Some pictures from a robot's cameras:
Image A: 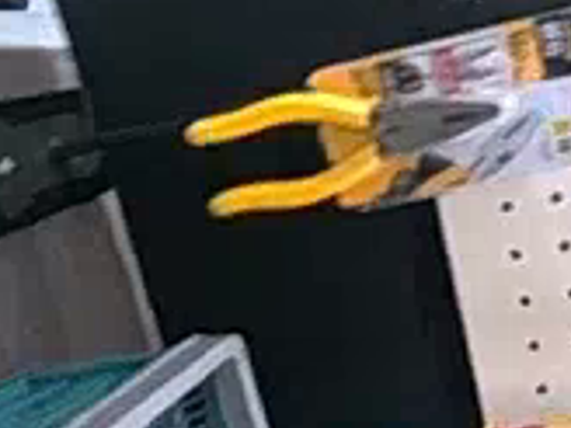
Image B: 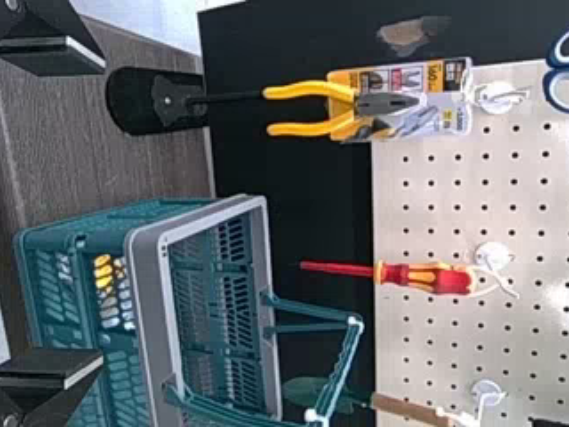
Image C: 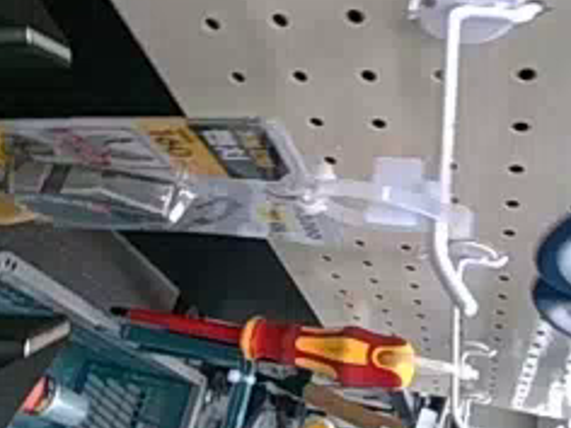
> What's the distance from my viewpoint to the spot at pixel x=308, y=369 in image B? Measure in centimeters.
60.7 centimeters
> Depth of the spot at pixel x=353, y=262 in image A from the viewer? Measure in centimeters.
53.7 centimeters
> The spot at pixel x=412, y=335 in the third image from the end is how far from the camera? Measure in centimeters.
52.7 centimeters
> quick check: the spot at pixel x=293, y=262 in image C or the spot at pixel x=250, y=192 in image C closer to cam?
the spot at pixel x=250, y=192 in image C
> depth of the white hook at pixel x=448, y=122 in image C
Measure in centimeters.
14.3 centimeters
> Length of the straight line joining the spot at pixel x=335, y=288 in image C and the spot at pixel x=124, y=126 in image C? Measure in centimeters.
30.4 centimeters
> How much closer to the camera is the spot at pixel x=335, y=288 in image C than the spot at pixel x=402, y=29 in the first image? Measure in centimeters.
8.2 centimeters
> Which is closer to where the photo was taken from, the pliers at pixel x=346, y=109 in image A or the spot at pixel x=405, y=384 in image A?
the pliers at pixel x=346, y=109 in image A
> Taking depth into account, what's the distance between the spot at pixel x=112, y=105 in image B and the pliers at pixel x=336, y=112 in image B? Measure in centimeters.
24.7 centimeters
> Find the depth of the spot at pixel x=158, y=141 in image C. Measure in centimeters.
13.6 centimeters
